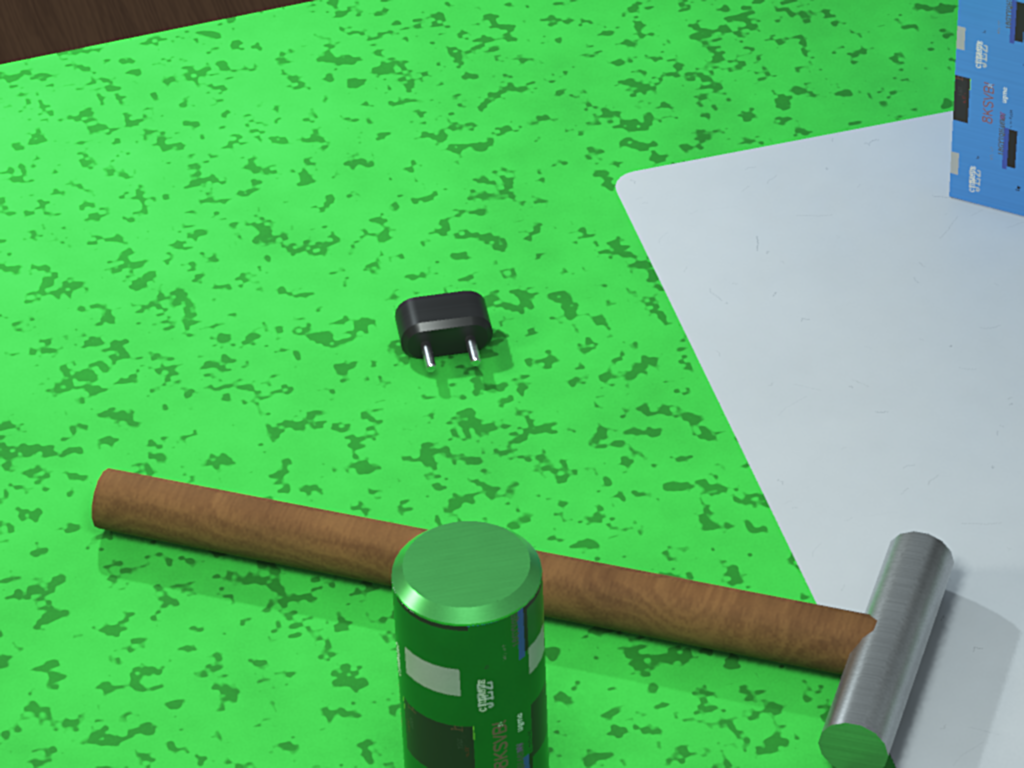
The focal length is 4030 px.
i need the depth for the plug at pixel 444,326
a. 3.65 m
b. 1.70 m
b. 1.70 m

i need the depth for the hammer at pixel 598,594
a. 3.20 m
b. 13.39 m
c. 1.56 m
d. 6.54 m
c. 1.56 m

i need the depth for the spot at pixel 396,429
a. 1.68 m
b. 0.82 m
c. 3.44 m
a. 1.68 m

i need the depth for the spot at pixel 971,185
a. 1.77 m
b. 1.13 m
a. 1.77 m

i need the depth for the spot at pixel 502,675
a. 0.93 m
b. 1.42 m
b. 1.42 m

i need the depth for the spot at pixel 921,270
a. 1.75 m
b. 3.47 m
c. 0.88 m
a. 1.75 m

